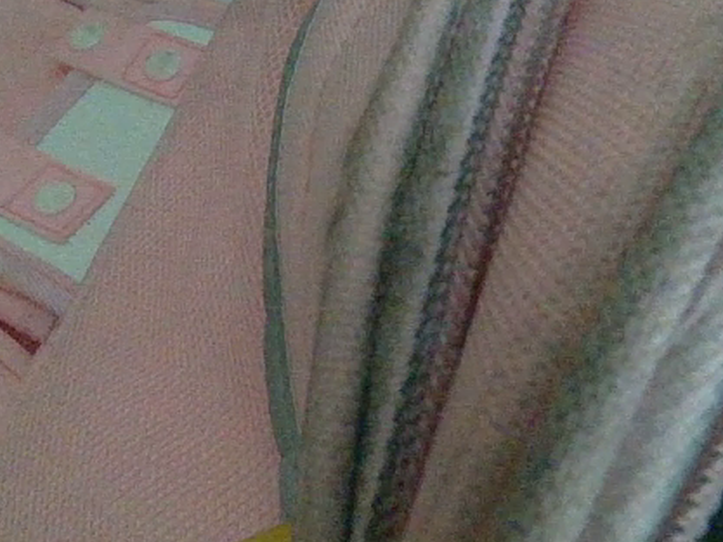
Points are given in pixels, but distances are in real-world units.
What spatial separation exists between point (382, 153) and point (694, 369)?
37mm

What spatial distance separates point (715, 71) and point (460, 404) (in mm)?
36

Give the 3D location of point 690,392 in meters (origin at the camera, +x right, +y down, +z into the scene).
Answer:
(0.024, 0.009, 0.050)

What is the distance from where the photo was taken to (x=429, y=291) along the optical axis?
0.07 metres

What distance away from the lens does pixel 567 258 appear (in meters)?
0.06

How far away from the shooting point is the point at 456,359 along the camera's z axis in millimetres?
66

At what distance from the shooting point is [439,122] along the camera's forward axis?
70 mm

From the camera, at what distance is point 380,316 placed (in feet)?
0.22

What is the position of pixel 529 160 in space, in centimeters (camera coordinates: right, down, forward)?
(1.7, -1.1, 6.8)

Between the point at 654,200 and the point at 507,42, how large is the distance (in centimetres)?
2.4

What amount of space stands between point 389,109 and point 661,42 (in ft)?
0.09

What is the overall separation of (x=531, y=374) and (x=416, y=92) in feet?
0.11

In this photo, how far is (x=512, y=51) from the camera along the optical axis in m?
0.07

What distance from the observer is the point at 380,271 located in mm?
69

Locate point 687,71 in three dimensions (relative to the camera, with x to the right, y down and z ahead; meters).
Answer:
(0.029, -0.018, 0.061)

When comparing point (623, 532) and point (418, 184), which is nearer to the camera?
point (623, 532)

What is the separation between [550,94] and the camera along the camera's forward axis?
0.07m

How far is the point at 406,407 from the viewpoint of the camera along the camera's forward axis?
0.07 m
